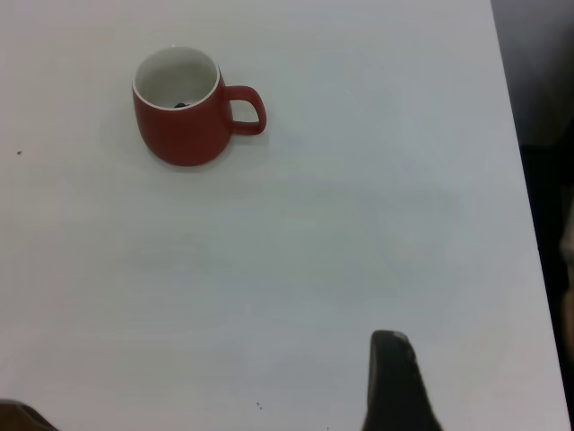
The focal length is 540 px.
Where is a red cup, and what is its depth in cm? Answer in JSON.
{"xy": [179, 118], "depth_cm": 48.9}
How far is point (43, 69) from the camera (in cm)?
61.5
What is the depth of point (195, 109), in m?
0.484
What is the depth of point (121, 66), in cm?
61.9
